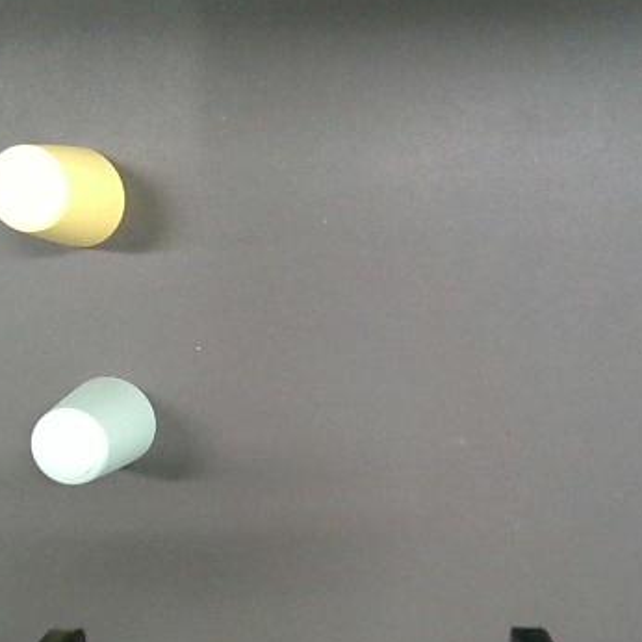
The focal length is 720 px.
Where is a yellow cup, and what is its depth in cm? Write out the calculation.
Pixel: (56, 193)
Edges: (56, 145), (56, 242)
Apparent size = 242 − 145 = 97 px
Actual size ≈ 6.5 cm
Distance = focal length × actual size ÷ apparent size = 720 × 6.5 ÷ 97 = 48.2 cm
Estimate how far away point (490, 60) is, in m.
0.52
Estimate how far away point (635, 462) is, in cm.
57.6
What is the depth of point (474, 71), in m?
0.52
